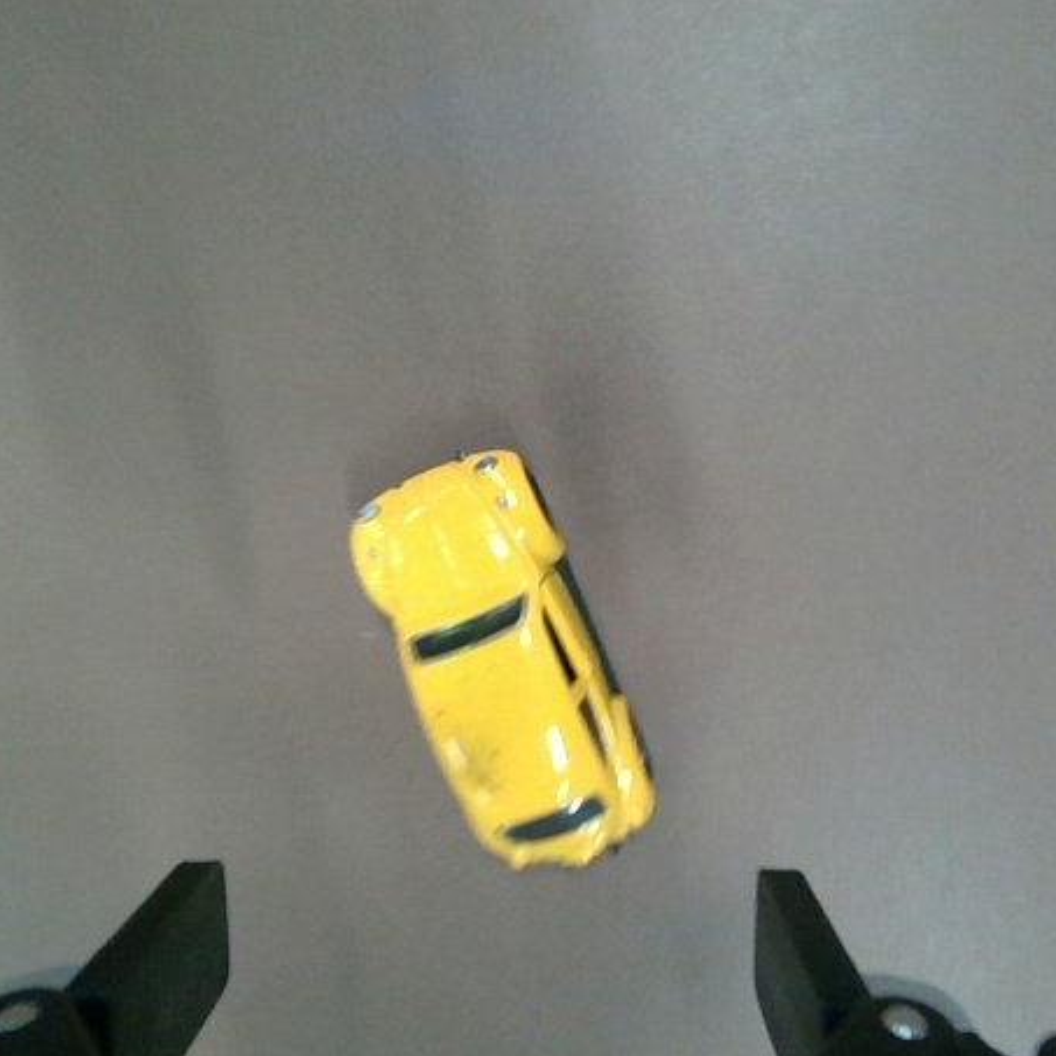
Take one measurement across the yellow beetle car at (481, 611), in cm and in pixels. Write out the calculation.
Physical span: about 10.1 cm
Endpoints: (423, 474), (590, 862)
Apparent span = sqrt((590 - 423)^2 + (862 - 474)^2) = 422 px
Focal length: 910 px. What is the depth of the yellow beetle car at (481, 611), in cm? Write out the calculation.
Depth = focal length * physical span / apparent span = 910 * 10.1 / 422 = 21.8 cm
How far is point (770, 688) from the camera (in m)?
0.235
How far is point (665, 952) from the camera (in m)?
0.248
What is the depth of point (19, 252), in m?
0.236
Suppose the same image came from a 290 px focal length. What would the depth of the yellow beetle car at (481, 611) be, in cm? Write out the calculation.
Depth = focal length * physical span / apparent span = 290 * 10.1 / 422 = 6.9 cm
